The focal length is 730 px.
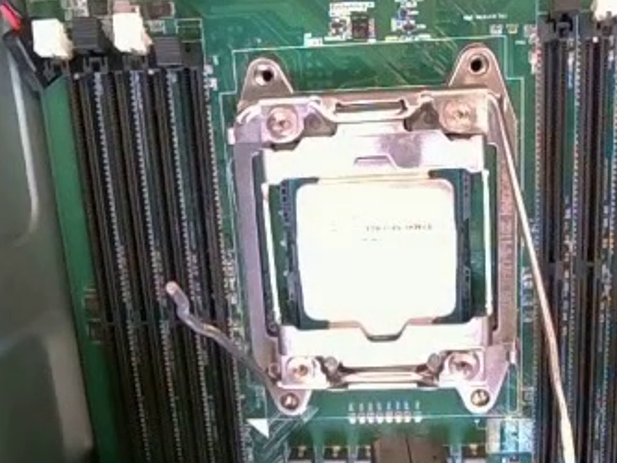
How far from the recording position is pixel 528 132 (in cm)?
18.9

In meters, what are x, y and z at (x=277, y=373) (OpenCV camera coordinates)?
(-0.009, 0.042, 0.214)

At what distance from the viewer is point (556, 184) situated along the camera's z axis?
0.626ft

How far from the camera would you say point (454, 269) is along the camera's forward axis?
0.20 m

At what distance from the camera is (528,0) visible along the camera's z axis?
0.18 metres

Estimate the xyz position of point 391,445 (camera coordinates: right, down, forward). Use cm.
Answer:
(1.6, 4.2, 14.0)

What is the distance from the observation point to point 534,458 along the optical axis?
21.2cm

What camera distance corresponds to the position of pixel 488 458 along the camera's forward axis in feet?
0.70

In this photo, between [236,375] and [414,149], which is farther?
[236,375]

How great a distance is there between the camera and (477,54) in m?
0.19

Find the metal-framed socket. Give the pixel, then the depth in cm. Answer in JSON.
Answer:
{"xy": [249, 249], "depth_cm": 20.7}

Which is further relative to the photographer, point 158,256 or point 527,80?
point 158,256

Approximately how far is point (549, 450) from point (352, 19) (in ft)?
0.45

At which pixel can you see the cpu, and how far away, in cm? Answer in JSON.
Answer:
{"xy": [373, 243], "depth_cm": 19.8}

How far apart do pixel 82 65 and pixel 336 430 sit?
12.4cm

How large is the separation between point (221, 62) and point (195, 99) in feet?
0.04

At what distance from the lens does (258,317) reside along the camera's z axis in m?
0.21

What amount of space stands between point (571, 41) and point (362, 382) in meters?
0.11

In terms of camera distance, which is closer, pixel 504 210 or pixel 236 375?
pixel 504 210
